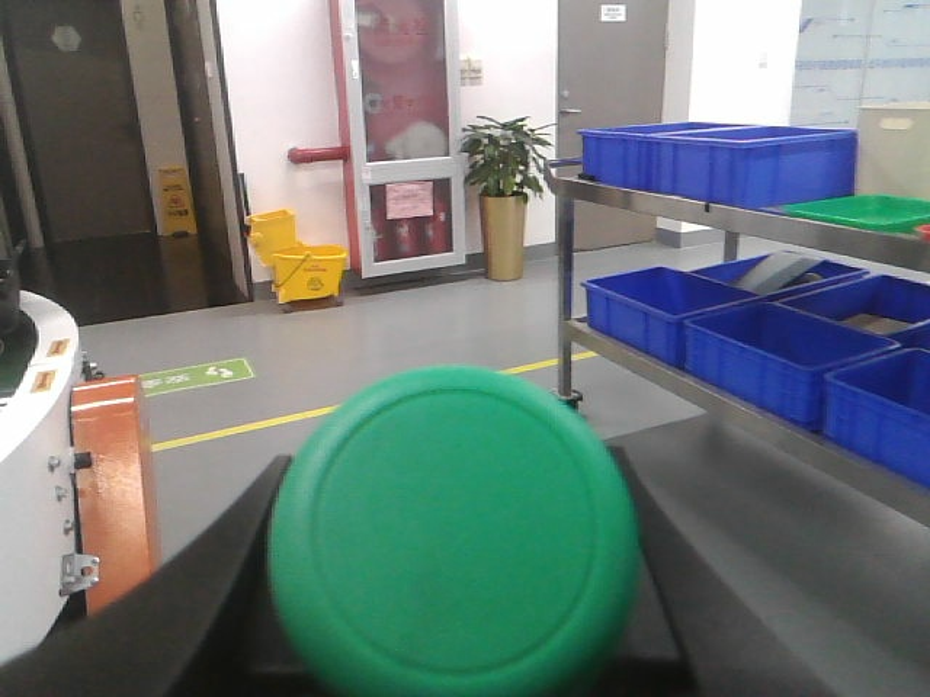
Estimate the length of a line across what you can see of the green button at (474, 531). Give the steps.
True span ≈ 4.1 cm
Endpoints: (271, 531), (637, 531)
Span in the image = 637 − 271 = 366 px
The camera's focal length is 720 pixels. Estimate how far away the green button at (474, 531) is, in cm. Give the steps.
Depth = focal length × true span ÷ span in the image = 720 × 4.1 ÷ 366 = 8.1 cm
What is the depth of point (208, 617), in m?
0.075
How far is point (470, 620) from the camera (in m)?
0.075
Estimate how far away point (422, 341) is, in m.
3.498
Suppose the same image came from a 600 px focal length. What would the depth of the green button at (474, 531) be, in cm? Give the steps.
Depth = focal length × true span ÷ span in the image = 600 × 4.1 ÷ 366 = 6.7 cm
